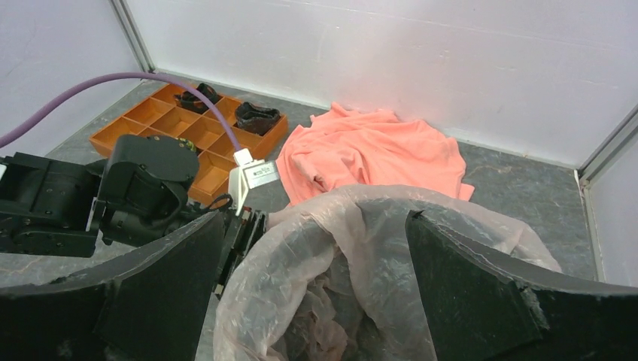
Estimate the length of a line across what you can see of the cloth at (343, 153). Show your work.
Actual size: about 37.6 cm
Endpoints: (279, 155), (458, 150)
Size in the image = sqrt((458 - 279)^2 + (155 - 150)^2) = 179 px
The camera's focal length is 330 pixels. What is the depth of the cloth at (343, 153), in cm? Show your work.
Depth = focal length * actual size / size in the image = 330 * 37.6 / 179 = 69.3 cm
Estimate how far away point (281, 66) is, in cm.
81.7
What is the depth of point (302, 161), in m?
0.63
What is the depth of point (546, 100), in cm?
63.2
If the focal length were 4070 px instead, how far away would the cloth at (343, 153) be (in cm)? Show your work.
Depth = focal length * actual size / size in the image = 4070 * 37.6 / 179 = 854.9 cm
